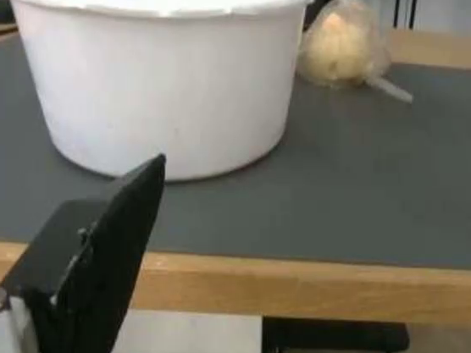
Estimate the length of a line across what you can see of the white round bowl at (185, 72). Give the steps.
True size ≈ 18.8 cm
Edge pixels: (31, 70), (294, 74)
Apparent size = √((294 − 31)² + (74 − 70)²) = 263 px
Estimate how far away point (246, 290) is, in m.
0.24
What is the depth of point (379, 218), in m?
0.28
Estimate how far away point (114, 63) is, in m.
0.25
